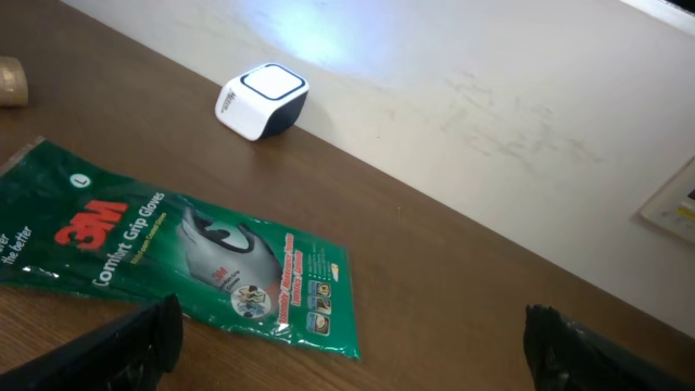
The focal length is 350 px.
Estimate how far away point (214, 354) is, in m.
0.25
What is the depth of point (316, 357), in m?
0.28
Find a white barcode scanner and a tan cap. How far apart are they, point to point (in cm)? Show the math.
White barcode scanner: pixel (262, 98), depth: about 50.8 cm
Tan cap: pixel (15, 91), depth: about 35.0 cm
Difference across the image: about 21.4 cm
Depth difference = 50.8 - 35.0 = 15.8 cm
Straight-line distance = sqrt(difference across the image^2 + depth difference^2) = sqrt(21.4^2 + 15.8^2) = 26.6 cm
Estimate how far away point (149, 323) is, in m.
0.09
